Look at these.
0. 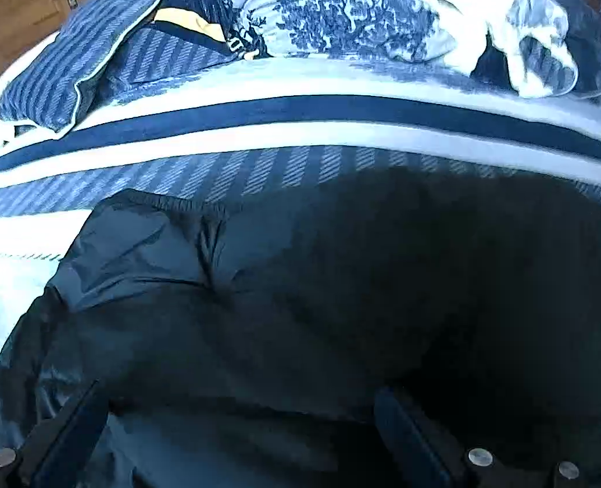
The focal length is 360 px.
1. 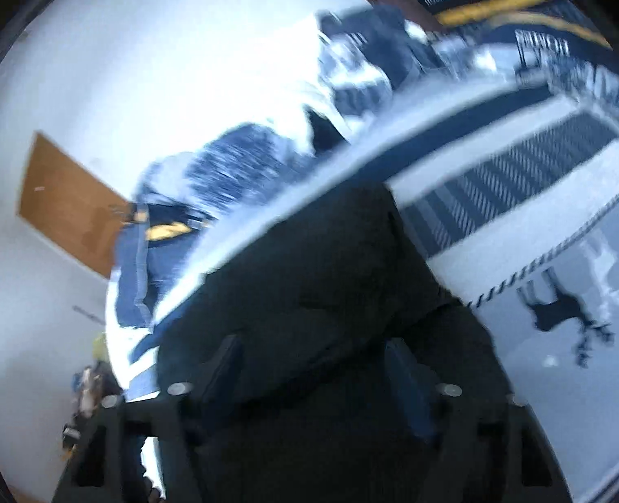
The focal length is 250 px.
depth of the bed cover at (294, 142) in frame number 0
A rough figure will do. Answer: Estimated at 40 centimeters.
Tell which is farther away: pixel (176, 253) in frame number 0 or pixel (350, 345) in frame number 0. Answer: Looks like pixel (176, 253) in frame number 0.
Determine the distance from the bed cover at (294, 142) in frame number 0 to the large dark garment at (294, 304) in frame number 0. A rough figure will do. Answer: About 30 centimeters.
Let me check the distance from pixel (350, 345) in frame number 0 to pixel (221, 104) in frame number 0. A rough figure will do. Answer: About 48 centimeters apart.
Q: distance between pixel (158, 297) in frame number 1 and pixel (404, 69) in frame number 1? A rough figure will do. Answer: My estimate is 107 centimeters.
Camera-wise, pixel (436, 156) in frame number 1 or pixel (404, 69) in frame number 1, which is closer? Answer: I'd say pixel (436, 156) in frame number 1.
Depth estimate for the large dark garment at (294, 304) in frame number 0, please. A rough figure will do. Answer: The camera is 14 centimeters from the large dark garment at (294, 304) in frame number 0.
